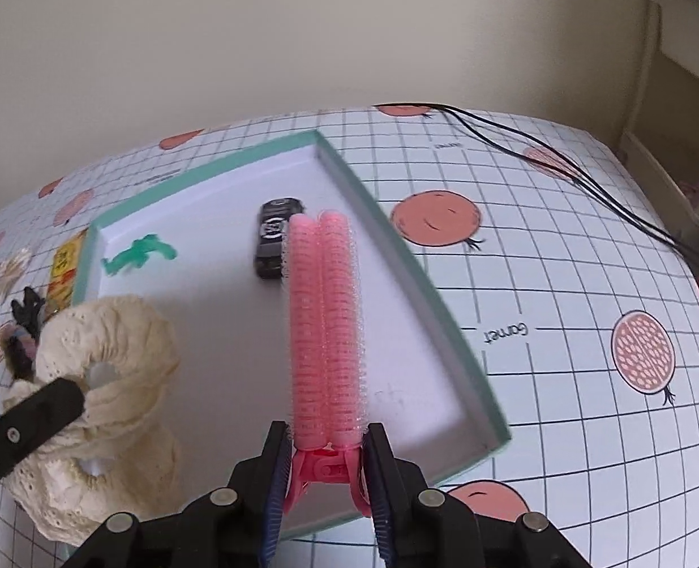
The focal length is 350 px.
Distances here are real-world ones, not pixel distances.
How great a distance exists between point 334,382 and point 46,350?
5.01 inches

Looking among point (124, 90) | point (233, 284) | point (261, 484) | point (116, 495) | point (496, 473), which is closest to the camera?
point (261, 484)

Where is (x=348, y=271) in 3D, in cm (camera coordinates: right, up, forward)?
(0.0, 0.4, 11.8)

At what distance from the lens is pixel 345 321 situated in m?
0.111

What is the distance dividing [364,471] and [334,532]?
0.065 metres

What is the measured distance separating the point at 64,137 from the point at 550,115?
76.9 centimetres

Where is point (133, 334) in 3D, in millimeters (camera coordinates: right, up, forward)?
(-94, -19, 129)

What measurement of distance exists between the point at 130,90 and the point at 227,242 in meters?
0.376

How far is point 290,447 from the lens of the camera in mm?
103

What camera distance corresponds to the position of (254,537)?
0.060m

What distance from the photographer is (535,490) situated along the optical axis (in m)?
0.134

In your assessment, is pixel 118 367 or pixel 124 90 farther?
pixel 124 90

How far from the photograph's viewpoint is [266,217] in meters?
0.221

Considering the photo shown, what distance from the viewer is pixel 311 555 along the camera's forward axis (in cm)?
12.4

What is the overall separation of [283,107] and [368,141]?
0.183 metres

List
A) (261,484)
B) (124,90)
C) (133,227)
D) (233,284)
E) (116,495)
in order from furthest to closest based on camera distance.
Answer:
(124,90), (133,227), (233,284), (116,495), (261,484)

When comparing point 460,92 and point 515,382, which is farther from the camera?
point 460,92

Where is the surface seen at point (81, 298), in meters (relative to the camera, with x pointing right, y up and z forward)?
(-0.204, -0.002, 0.210)

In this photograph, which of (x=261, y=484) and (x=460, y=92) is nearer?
(x=261, y=484)

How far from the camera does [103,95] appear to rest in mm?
383

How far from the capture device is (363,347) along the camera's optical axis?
0.190m

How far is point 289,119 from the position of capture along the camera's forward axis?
386 mm

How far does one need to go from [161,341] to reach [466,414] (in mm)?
150
